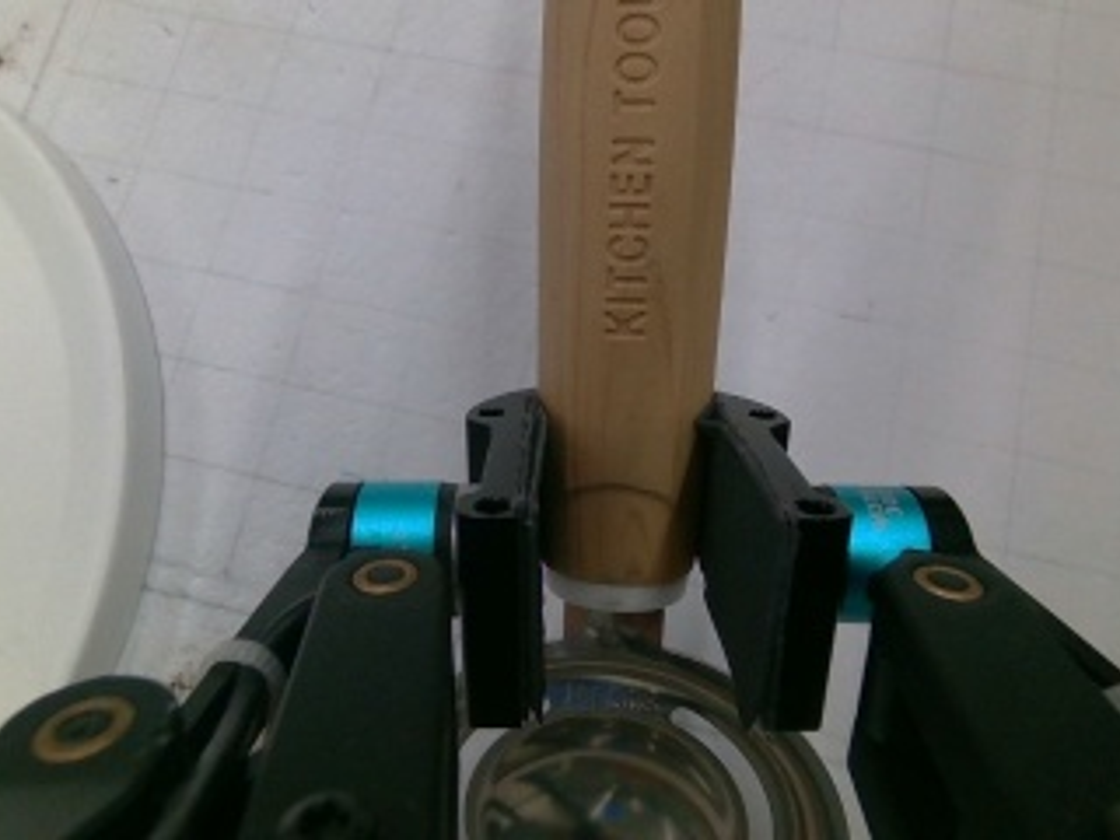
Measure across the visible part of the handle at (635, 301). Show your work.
True span ≈ 2.2 cm
Opposite edges: (540, 298), (718, 305)
Span in pixels = √((718 - 540)² + (305 - 298)²) = 178 px
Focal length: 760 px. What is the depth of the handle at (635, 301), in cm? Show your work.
Distance from the camera = focal length · true span / span in pixels = 760 · 2.2 / 178 = 9.4 cm
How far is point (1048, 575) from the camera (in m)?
0.14
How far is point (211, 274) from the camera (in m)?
0.16
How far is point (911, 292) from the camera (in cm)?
14.9
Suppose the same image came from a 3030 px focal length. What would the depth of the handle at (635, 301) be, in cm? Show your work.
Distance from the camera = focal length · true span / span in pixels = 3030 · 2.2 / 178 = 37.4 cm
